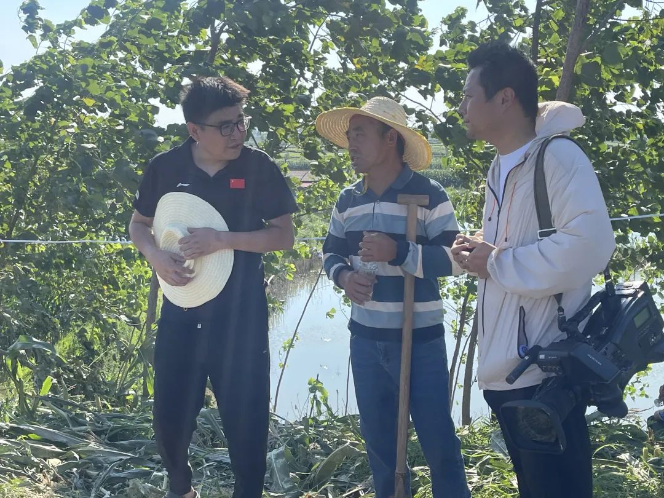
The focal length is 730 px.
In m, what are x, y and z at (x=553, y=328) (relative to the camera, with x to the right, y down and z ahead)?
(0.59, 0.21, 1.95)

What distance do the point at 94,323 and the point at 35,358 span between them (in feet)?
4.04

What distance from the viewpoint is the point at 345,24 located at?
4.12m

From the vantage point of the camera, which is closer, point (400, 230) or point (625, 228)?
point (400, 230)

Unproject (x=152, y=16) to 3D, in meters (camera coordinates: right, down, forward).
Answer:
(-1.04, -1.34, 4.21)

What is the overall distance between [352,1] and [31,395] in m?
2.90

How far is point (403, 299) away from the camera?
261 centimetres

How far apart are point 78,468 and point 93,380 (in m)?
1.64

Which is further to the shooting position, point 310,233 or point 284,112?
point 310,233

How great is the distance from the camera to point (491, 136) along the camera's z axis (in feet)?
6.88

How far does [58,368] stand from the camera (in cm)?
480

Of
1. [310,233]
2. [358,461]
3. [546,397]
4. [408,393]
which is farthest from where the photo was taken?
[310,233]

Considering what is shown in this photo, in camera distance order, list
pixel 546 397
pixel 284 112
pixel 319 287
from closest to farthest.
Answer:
1. pixel 546 397
2. pixel 284 112
3. pixel 319 287

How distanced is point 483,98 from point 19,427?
289 centimetres

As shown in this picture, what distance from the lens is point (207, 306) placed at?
2.65 m

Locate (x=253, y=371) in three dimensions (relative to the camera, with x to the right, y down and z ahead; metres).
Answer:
(-0.29, 0.44, 2.66)

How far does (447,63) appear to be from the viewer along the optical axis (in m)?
3.95

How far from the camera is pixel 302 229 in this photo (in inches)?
220

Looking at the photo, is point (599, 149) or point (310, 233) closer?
point (599, 149)

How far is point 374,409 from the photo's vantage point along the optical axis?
2.63m

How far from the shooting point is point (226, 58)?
4.47 meters

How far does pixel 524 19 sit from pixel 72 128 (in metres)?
3.02

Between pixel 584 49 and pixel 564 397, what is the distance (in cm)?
233
